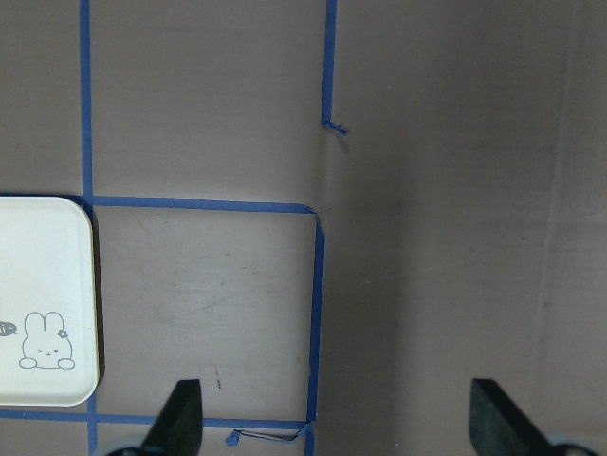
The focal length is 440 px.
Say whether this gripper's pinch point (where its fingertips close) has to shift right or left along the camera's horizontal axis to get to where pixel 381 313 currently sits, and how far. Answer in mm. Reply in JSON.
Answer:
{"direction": "right", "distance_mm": 69}

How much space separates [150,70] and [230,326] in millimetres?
274

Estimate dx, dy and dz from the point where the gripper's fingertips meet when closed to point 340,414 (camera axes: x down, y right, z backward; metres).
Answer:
(0.147, 0.026, -0.326)

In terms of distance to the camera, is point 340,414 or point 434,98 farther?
point 340,414

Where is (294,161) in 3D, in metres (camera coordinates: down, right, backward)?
(-0.069, -0.012, -0.449)

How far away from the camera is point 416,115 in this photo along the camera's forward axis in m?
0.444

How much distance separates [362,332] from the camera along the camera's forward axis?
0.474 metres

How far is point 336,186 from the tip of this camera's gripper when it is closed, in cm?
31.0

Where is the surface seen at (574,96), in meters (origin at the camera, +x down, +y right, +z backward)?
(-0.135, 0.271, -0.444)

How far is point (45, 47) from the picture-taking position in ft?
1.418

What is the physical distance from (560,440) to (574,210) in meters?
0.259

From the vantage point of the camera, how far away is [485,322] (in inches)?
18.65

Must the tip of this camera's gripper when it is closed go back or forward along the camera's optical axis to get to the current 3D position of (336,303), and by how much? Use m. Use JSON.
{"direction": "forward", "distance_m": 0.309}

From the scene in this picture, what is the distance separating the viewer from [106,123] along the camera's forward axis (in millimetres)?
443

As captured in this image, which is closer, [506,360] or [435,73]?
[435,73]

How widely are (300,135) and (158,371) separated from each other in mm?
295

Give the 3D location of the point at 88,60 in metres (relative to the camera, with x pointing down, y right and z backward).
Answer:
(-0.168, -0.215, -0.434)

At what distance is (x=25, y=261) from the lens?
1.505 ft

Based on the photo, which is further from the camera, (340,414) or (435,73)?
(340,414)

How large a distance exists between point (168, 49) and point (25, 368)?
1.212ft

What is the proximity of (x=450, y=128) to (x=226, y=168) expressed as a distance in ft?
0.758

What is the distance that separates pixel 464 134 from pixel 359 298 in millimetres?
200

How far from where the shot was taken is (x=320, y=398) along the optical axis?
48.3 centimetres

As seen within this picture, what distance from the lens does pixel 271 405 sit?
1.588 ft

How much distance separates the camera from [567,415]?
19.27 inches
